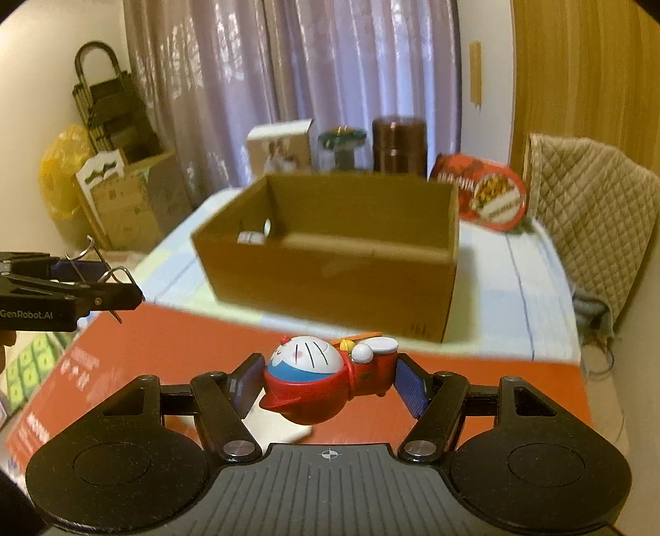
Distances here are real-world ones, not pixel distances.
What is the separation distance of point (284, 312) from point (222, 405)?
33.9cm

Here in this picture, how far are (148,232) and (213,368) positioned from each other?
1060 mm

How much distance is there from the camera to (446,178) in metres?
0.56

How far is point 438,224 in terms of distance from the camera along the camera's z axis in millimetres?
468

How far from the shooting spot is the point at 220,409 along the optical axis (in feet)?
0.24

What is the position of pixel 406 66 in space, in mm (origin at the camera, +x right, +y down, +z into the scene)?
(336, -951, 1067)

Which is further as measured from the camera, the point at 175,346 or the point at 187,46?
the point at 187,46

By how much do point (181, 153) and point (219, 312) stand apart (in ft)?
5.48

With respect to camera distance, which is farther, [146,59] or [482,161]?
[146,59]

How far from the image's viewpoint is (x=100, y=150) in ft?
4.13

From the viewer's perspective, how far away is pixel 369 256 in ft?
0.98

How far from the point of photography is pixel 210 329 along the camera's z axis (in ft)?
1.38

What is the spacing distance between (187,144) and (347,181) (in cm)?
159.1

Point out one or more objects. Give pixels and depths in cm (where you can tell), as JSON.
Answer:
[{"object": "box", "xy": [330, 272], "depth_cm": 33.2}, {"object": "quilted chair", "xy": [594, 231]}, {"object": "red mat", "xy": [173, 351], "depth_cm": 39.3}, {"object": "red snack tin", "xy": [481, 194], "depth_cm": 52.0}]

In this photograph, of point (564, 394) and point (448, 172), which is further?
point (448, 172)

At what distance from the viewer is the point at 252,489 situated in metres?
0.04

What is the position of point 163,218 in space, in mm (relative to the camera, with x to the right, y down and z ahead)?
(-708, -286, 1164)

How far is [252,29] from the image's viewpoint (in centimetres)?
109.4
